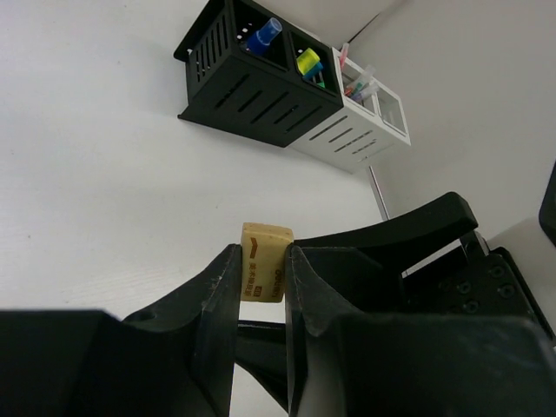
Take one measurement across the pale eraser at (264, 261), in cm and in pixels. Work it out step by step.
Actual size ≈ 3.4 cm
Edges: (260, 302), (268, 225)
Size in pixels = √((268 − 260)² + (302 − 225)²) = 77 px
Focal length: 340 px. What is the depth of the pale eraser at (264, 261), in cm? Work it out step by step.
Depth = focal length × actual size / size in pixels = 340 × 3.4 / 77 = 15.0 cm
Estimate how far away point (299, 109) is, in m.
0.460
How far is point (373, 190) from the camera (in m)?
0.719
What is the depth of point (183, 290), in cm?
9.3
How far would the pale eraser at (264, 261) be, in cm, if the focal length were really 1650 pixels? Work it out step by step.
Depth = focal length × actual size / size in pixels = 1650 × 3.4 / 77 = 72.9 cm
